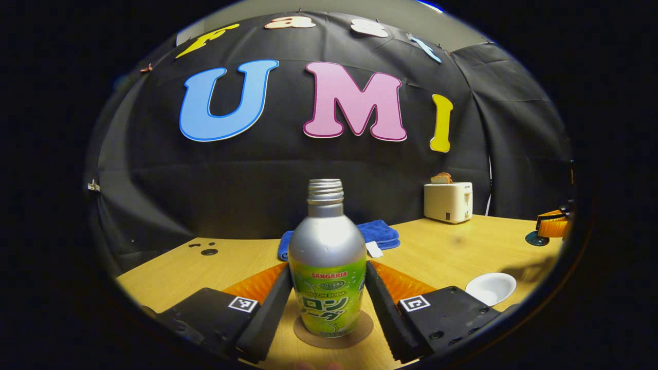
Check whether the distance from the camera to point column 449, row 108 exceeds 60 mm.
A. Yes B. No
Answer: A
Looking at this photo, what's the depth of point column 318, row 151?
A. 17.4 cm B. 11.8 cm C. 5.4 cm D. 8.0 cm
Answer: B
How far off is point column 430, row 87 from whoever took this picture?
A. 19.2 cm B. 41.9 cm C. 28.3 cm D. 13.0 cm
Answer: D
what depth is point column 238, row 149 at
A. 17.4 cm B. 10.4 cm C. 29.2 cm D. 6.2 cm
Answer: B
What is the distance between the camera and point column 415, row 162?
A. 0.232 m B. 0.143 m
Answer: B
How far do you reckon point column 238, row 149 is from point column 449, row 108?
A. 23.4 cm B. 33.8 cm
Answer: A
